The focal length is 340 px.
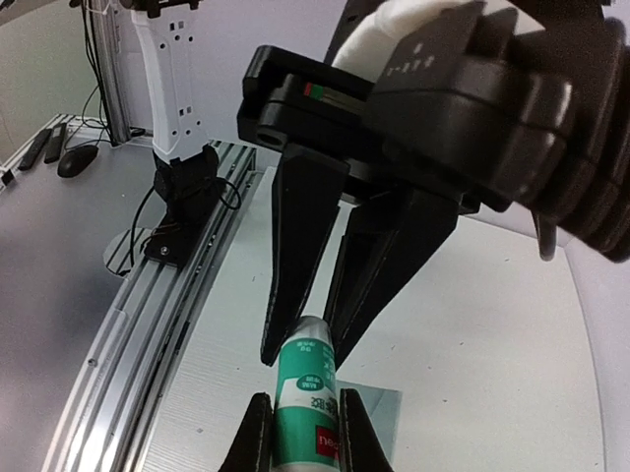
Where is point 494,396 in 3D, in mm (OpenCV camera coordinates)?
(277, 238, 413)

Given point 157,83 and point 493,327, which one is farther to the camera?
point 493,327

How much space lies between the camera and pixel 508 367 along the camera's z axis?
1.463 ft

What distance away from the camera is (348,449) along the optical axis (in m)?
0.064

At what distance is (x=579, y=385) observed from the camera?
42.5 cm

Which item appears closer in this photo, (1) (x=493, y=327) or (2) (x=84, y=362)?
(2) (x=84, y=362)

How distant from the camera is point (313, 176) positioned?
102mm

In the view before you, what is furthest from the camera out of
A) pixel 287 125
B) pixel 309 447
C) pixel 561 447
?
pixel 561 447

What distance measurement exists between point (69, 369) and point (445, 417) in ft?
1.674

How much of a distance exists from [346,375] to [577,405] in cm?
42.5

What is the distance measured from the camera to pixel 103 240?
19.31 inches

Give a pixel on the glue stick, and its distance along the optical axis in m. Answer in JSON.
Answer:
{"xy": [307, 388], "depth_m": 0.090}

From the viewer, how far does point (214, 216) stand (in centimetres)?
55.8

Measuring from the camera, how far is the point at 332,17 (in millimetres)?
438

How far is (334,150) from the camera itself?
0.334ft

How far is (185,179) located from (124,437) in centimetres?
34.5

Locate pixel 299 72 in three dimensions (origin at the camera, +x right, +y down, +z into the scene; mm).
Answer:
(-3, -52, 99)

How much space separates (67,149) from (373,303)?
80.0 centimetres
